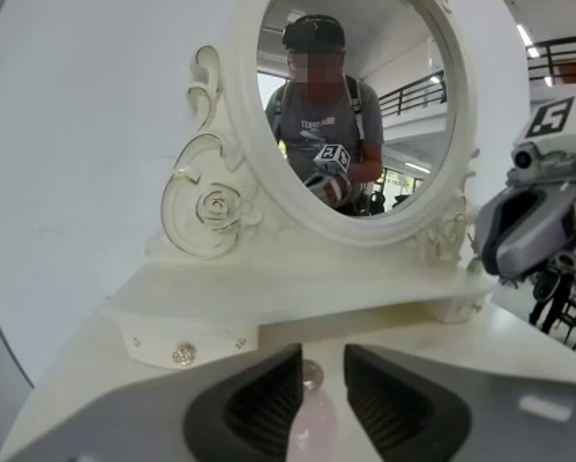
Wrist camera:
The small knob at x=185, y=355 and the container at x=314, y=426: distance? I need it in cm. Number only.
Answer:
17.2
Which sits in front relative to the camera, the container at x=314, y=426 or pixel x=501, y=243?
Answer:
pixel x=501, y=243
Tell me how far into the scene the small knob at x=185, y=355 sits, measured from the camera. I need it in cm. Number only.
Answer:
21.3
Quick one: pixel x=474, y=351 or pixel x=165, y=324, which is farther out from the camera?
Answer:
pixel x=474, y=351
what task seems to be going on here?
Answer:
Someone seems to be using a hand-held gripper to grasp or place a pink bottle-like item on the dresser.
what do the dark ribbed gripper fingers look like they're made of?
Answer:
Flexible rubber or soft plastic
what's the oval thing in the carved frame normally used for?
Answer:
It's a mirror, used for looking at your reflection.
